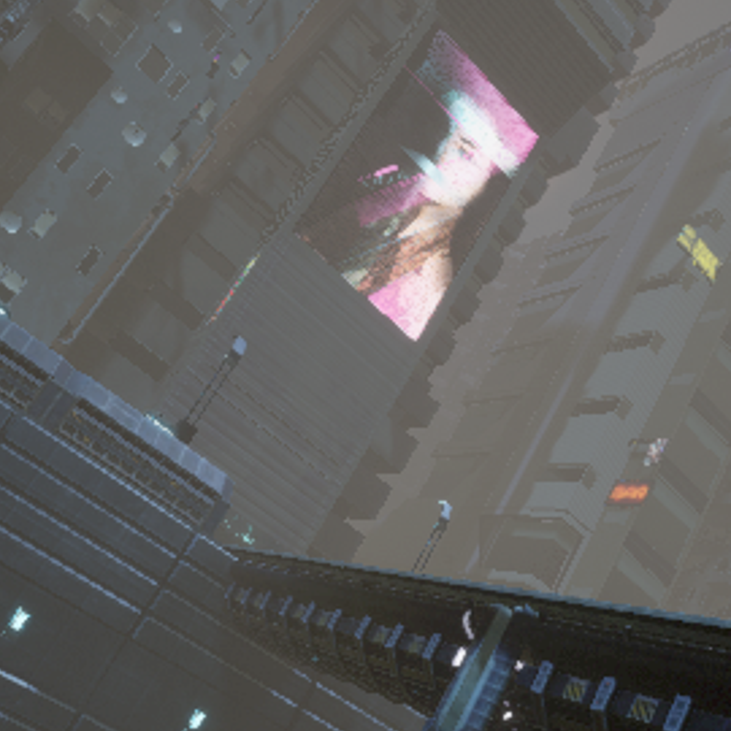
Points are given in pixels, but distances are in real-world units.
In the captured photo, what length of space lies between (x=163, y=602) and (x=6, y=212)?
19.3 meters

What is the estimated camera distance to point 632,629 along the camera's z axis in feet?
40.6

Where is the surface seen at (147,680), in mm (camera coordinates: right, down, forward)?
(-6379, 9300, 24349)

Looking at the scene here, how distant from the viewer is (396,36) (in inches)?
1933

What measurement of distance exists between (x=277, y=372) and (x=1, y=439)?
56.9 feet

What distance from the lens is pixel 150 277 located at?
135 feet

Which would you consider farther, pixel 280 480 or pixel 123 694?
pixel 280 480

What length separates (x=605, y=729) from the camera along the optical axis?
38.7 ft

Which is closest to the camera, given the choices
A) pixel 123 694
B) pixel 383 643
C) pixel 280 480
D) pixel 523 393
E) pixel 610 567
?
pixel 383 643

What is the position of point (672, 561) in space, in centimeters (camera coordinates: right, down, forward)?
(2162, 1402, 5926)

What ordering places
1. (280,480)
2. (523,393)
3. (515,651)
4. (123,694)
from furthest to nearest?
(523,393) → (280,480) → (123,694) → (515,651)

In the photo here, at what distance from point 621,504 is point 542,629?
4761 cm

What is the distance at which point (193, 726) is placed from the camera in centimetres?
2472

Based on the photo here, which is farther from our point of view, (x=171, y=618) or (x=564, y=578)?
(x=564, y=578)

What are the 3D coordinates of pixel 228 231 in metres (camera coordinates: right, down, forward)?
(-6.50, -6.06, 42.77)

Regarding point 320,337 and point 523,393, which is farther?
point 523,393

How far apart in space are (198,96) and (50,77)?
24.0ft

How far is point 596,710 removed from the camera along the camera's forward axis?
1189 cm

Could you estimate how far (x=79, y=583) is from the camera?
77.6 ft

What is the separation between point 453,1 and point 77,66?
18.8 meters

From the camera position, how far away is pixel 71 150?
38239 millimetres

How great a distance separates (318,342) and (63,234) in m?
11.8

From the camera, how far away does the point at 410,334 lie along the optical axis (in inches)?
1831
